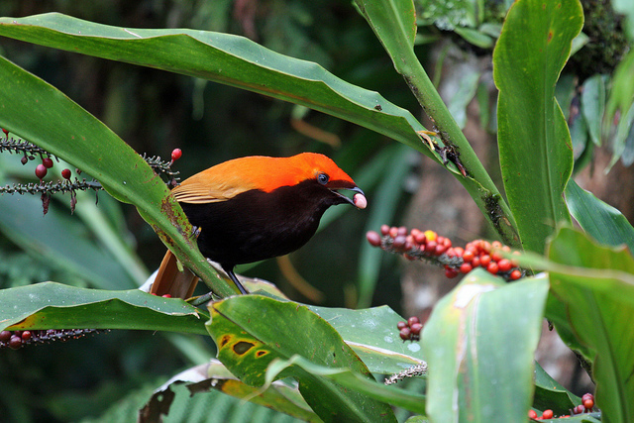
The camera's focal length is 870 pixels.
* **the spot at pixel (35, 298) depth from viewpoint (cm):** 71.4
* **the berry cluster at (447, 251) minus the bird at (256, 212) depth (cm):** -17.7
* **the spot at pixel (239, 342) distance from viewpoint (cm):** 66.1
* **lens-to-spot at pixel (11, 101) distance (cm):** 66.6
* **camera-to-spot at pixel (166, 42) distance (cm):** 69.0
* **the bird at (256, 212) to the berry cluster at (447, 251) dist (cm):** 24.8
